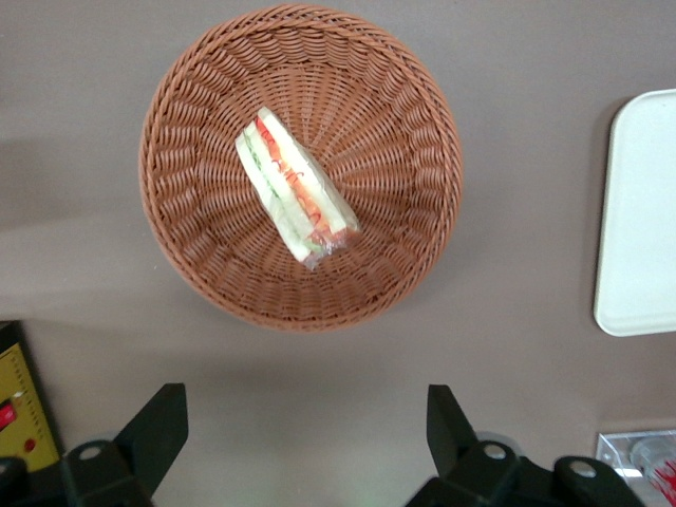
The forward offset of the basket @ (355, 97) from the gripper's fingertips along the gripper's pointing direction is 25.1 cm.
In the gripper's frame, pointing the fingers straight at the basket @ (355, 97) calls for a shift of 2.7 cm right and 16.5 cm up.
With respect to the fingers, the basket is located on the right.
